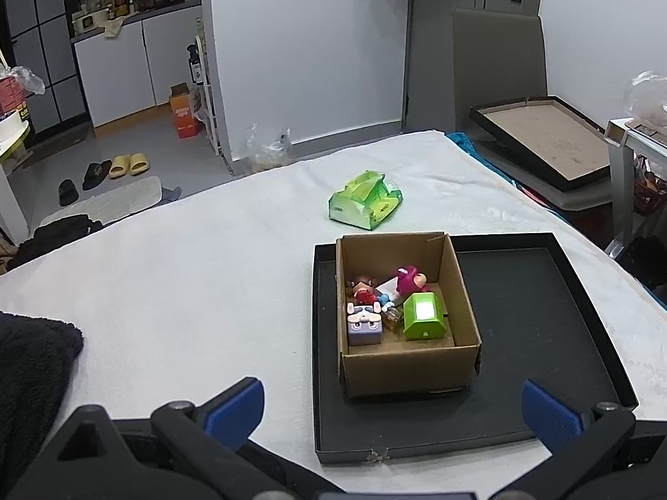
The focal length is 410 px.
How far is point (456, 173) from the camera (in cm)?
86.1
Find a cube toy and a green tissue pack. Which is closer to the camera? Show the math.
Cube toy: pixel (421, 307), depth: about 50.7 cm
Green tissue pack: pixel (369, 197), depth: about 74.8 cm
Depths: 50.7 < 74.8
Answer: cube toy
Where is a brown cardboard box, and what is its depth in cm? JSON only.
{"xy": [394, 365], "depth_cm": 41.7}
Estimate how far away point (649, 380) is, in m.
0.496
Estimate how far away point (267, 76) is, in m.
1.495
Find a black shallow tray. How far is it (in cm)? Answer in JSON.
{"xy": [542, 330], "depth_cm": 56.1}
